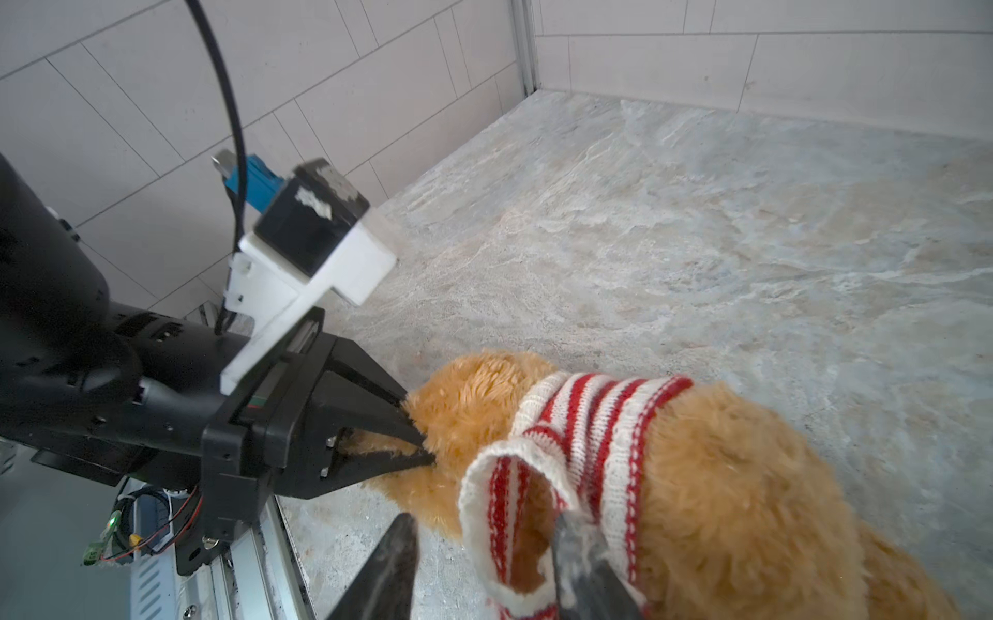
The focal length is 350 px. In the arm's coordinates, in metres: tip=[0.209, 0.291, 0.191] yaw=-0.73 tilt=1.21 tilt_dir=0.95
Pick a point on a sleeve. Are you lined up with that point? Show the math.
Sleeve: at (468, 515)
Spot straight below the gripper: (506, 563)
Error right in the image ≈ -0.011 m
Error up in the image ≈ 0.013 m
Image right, in the arm's axes = (cos(yaw), sin(yaw)) = (cos(-0.73), sin(-0.73)) = (0.745, -0.667)
Image up, in the arm's axes = (-sin(yaw), cos(yaw)) = (0.667, 0.745)
Move = error right * image right + error up * image up = -0.011 * (0.745, -0.667) + 0.013 * (0.667, 0.745) = (0.000, 0.017) m
Target = tip + move = (0.209, 0.291) + (0.000, 0.017) = (0.209, 0.308) m
Length of the move = sqrt(0.000^2 + 0.017^2) = 0.017 m
Lined up (within 0.02 m)? 0.017 < 0.02, so yes
